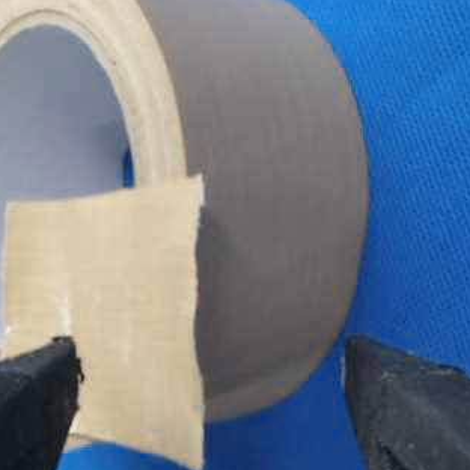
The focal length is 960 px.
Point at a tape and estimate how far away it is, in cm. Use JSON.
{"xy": [115, 323], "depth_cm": 17.7}
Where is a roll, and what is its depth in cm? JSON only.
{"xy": [243, 169], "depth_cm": 16.9}
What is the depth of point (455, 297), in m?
0.18
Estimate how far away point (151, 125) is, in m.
0.17
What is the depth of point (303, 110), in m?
0.18
